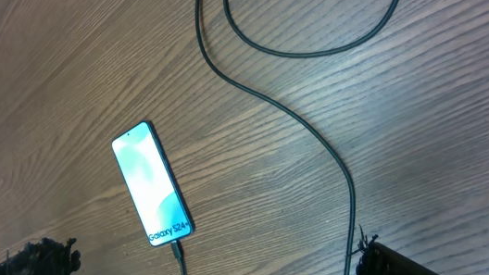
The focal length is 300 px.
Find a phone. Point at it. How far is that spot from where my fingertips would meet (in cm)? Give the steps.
Where the fingertips would meet: at (216, 257), depth ≈ 9.5 cm
Phone: at (144, 166), depth ≈ 40.2 cm
Forward = object depth − fingertip depth = 40.2 − 9.5 = 30.7 cm
Right of the fingertips ≈ -9.7 cm
Down from the fingertips ≈ -0.9 cm
Straight-line distance = √(forward² + right² + down²) = √(30.7² + (-9.7)² + (-0.9)²) = 32.2 cm
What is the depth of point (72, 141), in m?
0.472
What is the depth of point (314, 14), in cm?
30.1
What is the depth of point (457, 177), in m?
0.260
